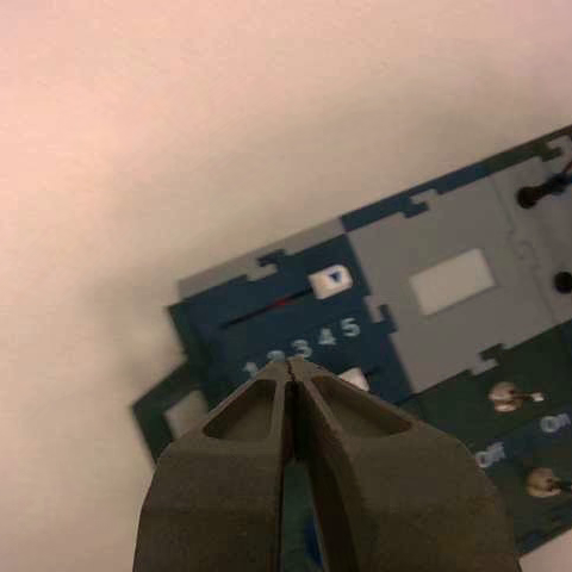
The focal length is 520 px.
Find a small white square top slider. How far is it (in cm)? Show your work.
Position in the image: (331, 280)
Edges: (312, 288), (350, 273)
Size in pixels = sqrt((350 - 312)^2 + (288 - 273)^2) = 41 px
Real size: about 2.2 cm
Depth = focal length * real size / size in pixels = 520 * 2.2 / 41 = 27.9 cm
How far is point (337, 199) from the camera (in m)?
0.38
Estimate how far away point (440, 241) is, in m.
0.30
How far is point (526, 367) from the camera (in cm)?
30.0
